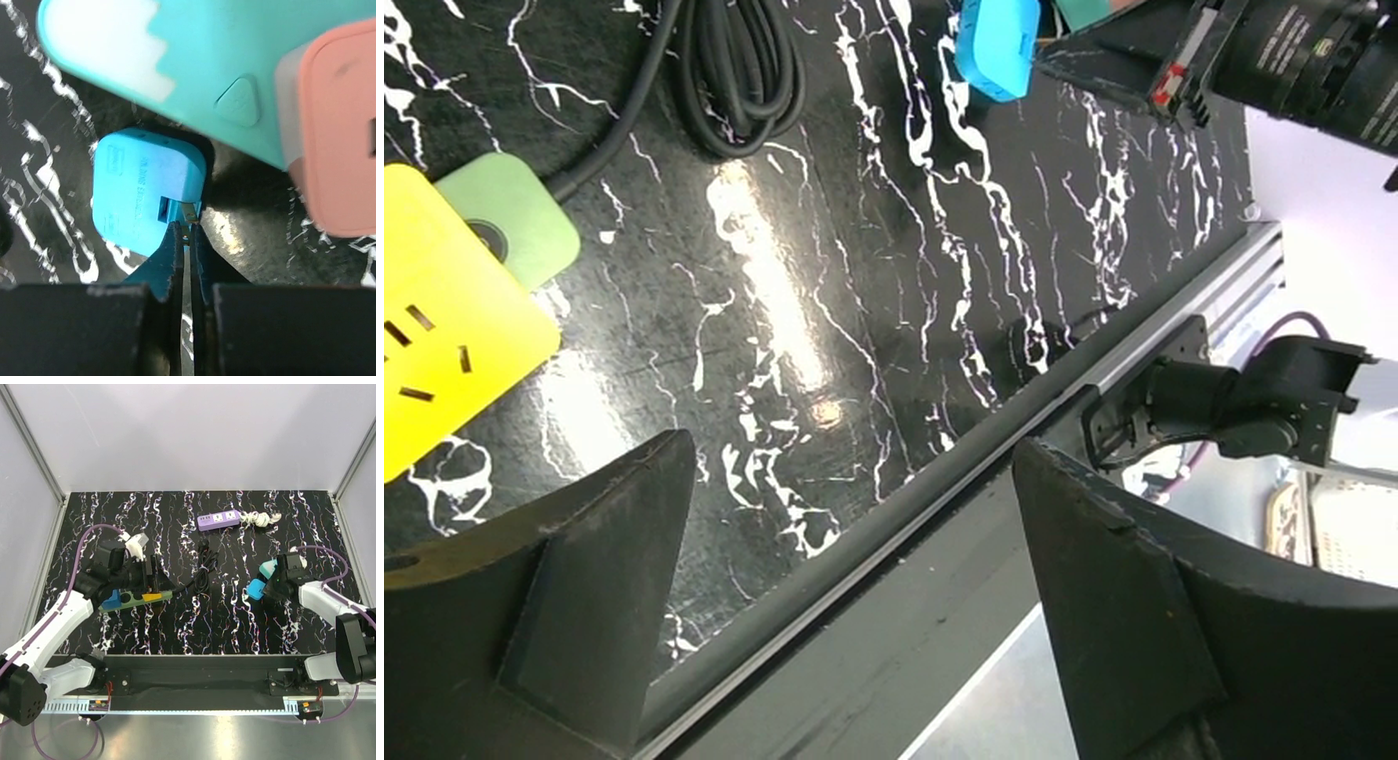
The yellow socket at (416, 341) lies roughly 11.2 centimetres from the fingertips.
